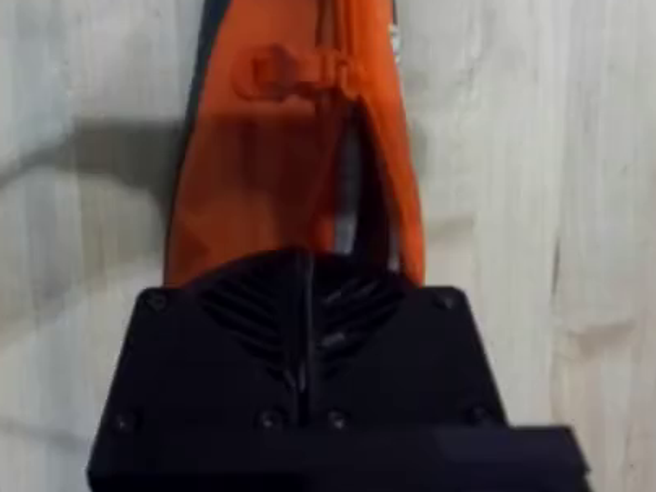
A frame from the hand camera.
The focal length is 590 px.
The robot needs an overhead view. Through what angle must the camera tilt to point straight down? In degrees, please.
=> 18 degrees
